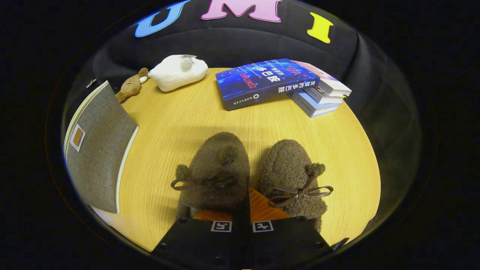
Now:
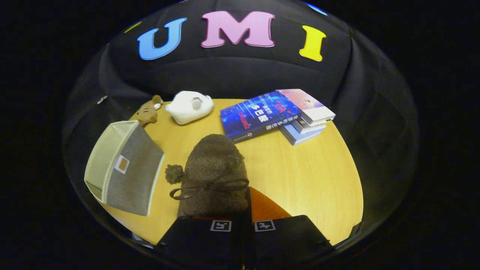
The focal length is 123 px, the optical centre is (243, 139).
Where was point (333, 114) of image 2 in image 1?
[350, 90]
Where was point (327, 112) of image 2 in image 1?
[344, 86]
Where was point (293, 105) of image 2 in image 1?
[308, 71]
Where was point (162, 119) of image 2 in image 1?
[146, 90]
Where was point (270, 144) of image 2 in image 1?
[282, 114]
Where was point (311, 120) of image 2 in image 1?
[331, 89]
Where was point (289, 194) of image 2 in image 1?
hidden
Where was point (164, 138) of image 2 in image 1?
[142, 110]
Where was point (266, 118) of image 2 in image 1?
[277, 79]
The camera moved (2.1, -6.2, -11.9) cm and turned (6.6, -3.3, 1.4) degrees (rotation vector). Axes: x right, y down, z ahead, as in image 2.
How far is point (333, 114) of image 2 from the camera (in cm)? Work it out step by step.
Match in image 1: (350, 90)
Lens distortion: too large to triangulate
Depth ≈ 39.5 cm
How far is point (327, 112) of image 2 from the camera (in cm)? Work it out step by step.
Match in image 1: (344, 86)
Lens distortion: too large to triangulate
Depth ≈ 40.3 cm
